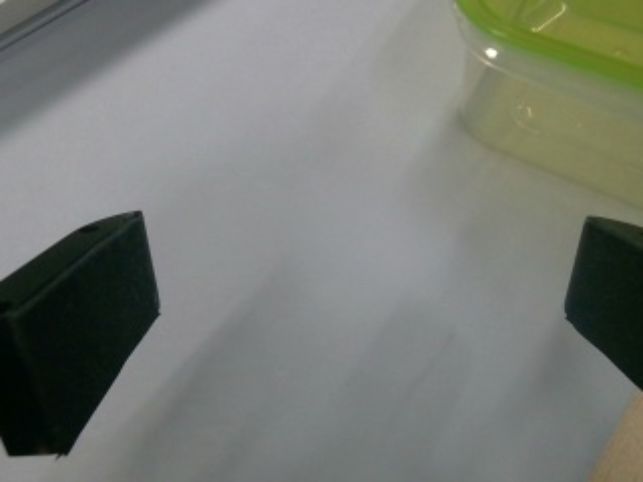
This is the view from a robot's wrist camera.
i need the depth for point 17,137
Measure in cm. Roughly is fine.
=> Its depth is about 16 centimeters.
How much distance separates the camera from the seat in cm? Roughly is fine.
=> I can't tell, because I don't see any seat.
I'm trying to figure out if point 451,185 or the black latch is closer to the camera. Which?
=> I can't answer that: there isn't a black latch in the photo.
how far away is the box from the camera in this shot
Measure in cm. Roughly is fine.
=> Close to 10 centimeters.
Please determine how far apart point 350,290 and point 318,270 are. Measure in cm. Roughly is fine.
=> Looks like 1 centimeter.
